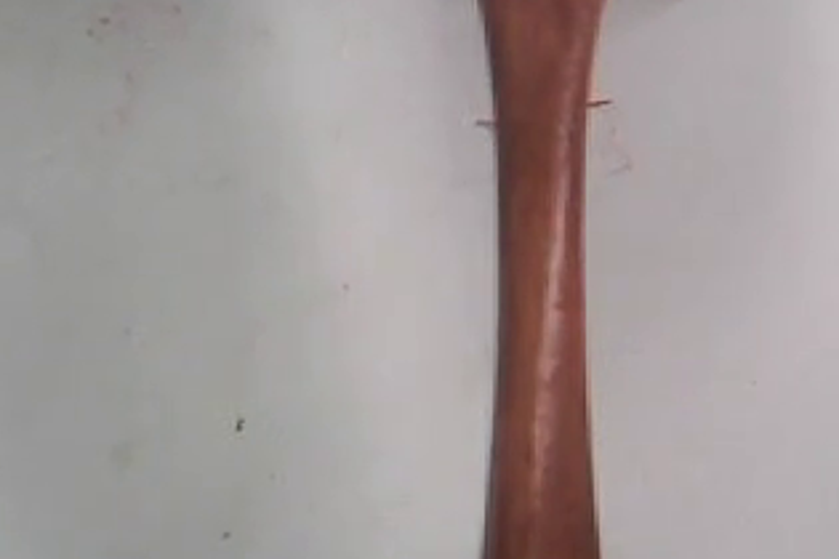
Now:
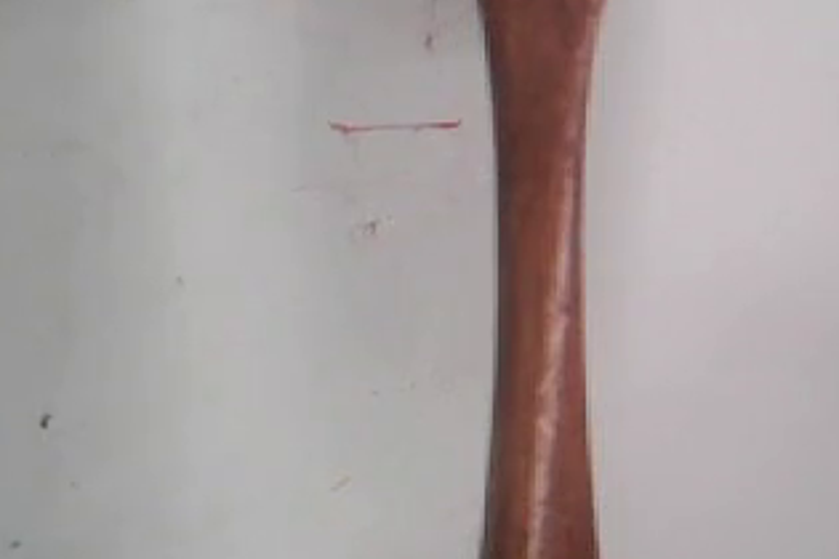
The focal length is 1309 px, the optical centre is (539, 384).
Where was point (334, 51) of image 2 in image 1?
[468, 53]
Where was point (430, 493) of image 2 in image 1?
[614, 457]
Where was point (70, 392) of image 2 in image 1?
[254, 399]
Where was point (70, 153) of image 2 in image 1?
[228, 186]
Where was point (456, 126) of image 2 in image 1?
[602, 103]
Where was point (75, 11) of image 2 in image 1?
[218, 59]
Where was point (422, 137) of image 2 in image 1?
hidden
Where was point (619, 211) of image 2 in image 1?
[789, 159]
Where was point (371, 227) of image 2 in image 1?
hidden
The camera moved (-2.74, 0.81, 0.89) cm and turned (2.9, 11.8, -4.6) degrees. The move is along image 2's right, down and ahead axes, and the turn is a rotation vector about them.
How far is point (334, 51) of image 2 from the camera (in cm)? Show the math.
Match in image 1: (468, 53)
Lens distortion: small
Corrected for the turn = (468, 53) rotated by (-2.9, -11.8, 4.6) degrees = (218, 98)
Parallax in x = 218 - 334 = -116 px
Pixels from centre = 218 - 539 = -321 px
Depth = (focal length · move right - pixels from centre · move ahead) / parallax = (1309 · (-2.74) - (-321) · 0.89) / (-116) = (-3586.66 - (-285.69)) / (-116) = -3300.97 / (-116) = 28.5 cm
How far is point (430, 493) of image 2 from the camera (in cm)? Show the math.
Match in image 1: (614, 457)
Lens distortion: small
Corrected for the turn = (614, 457) rotated by (-2.9, -11.8, 4.6) degrees = (334, 520)
Parallax in x = 334 - 430 = -96 px
Pixels from centre = 334 - 539 = -205 px
Depth = (focal length · move right - pixels from centre · move ahead) / parallax = (1309 · (-2.74) - (-205) · 0.89) / (-96) = (-3586.66 - (-182.45)) / (-96) = -3404.21 / (-96) = 35.5 cm
